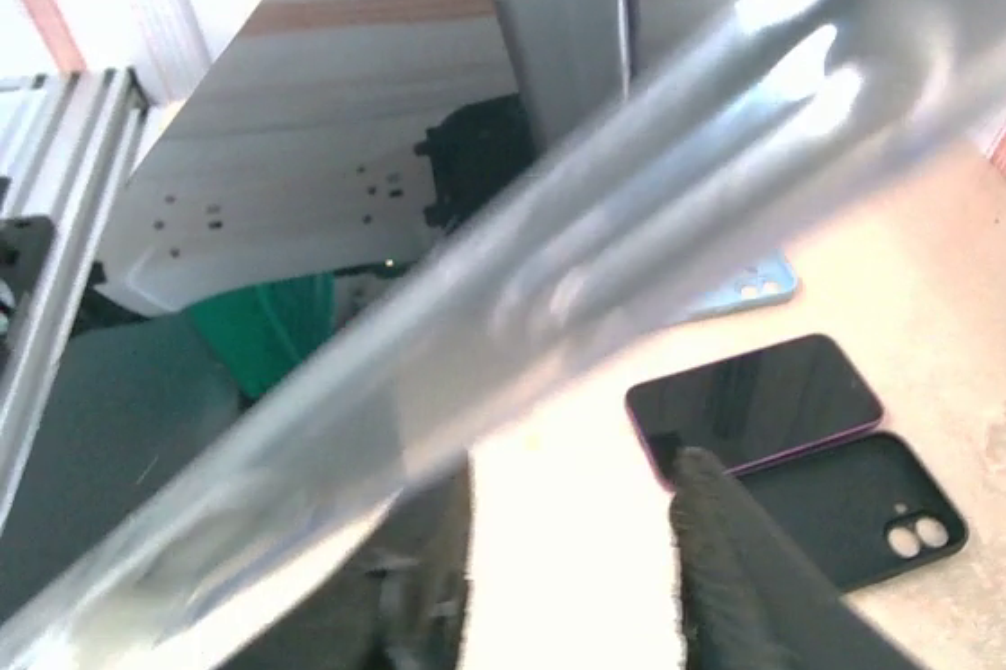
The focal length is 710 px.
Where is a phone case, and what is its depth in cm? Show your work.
Position in the image: (846, 499)
Edge pixels: (835, 447), (878, 580)
Size in pixels = √((878 − 835)² + (580 − 447)²) = 140 px
True size ≈ 7.3 cm
Distance from the camera = focal length × true size / size in pixels = 710 × 7.3 / 140 = 37.0 cm
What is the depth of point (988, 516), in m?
0.391
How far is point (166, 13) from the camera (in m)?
0.653
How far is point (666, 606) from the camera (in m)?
0.352
